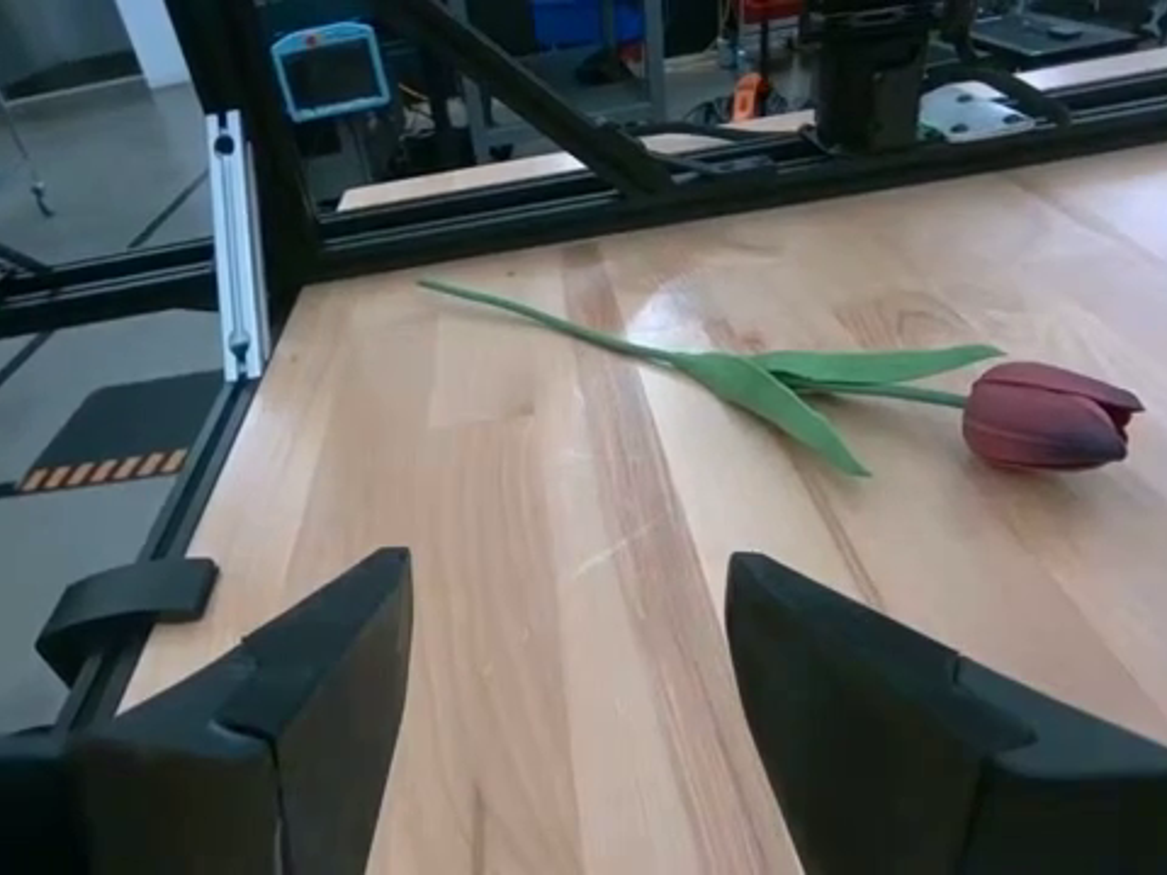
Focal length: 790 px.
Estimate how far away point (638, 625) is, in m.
0.232
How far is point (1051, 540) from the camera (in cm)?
23.1
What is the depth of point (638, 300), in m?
0.399
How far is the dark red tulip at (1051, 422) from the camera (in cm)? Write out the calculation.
True size ≈ 3.2 cm
Endpoints: (1049, 467), (1055, 368)
Size in pixels = √((1055 - 1049)² + (467 - 368)²) = 99 px
Distance = focal length × true size / size in pixels = 790 × 3.2 / 99 = 25.5 cm
